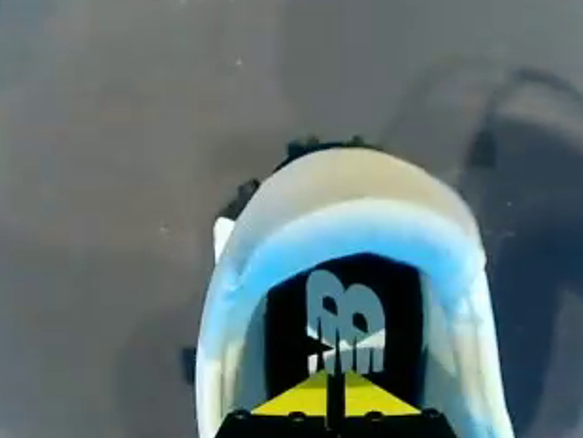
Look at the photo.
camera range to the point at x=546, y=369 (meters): 0.18
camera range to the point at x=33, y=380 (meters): 0.17
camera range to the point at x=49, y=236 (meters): 0.18
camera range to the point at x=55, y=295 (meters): 0.18
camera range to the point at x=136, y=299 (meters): 0.18
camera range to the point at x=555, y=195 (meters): 0.18
